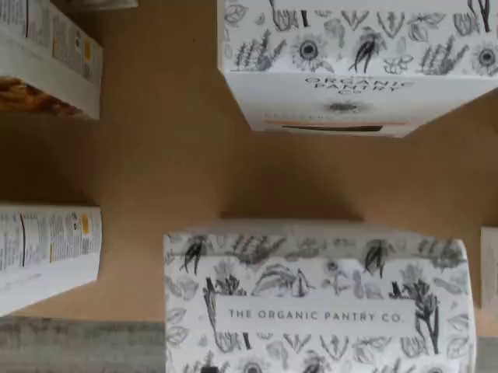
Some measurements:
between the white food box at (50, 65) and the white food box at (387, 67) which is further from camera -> The white food box at (50, 65).
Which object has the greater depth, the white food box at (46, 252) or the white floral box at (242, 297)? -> The white food box.
